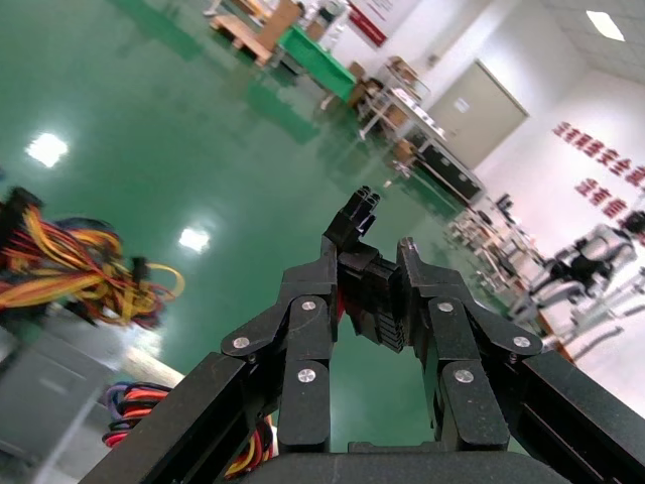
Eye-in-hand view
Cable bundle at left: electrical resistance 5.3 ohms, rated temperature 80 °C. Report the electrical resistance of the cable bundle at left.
The electrical resistance of the cable bundle at left is 5.3 ohms.
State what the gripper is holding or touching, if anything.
The gripper has a small black object, which looks like a connector or plug, between its fingertips.
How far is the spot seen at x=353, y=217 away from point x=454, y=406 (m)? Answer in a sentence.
The segment joining the spot seen at x=353, y=217 and point x=454, y=406 has a length of 0.079 m.
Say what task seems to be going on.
The gripper seems to be picking up or moving a small black part, possibly a connector, though the exact task isn't clear.
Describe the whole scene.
A black two-fingered gripper is seen from its wrist in a tilted view of a large room with a shiny green floor and white walls. Bundles of colourful cables sit at the left, while a green-covered table, cardboard boxes and a cluttered cart stand in the background. Red characters are mounted on the wall at the right, above some blurry equipment.
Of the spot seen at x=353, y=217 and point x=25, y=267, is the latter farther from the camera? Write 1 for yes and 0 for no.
1
